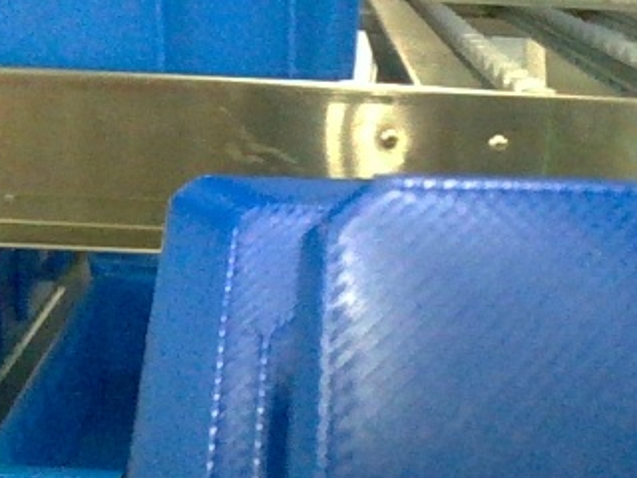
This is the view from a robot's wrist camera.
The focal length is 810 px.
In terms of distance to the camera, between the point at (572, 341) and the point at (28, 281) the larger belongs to the point at (28, 281).
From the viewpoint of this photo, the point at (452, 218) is 67 millimetres away.
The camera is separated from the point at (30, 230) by 420 millimetres.
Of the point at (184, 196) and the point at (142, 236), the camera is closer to the point at (184, 196).
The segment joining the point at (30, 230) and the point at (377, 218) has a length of 385 millimetres.
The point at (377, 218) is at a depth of 67 millimetres.
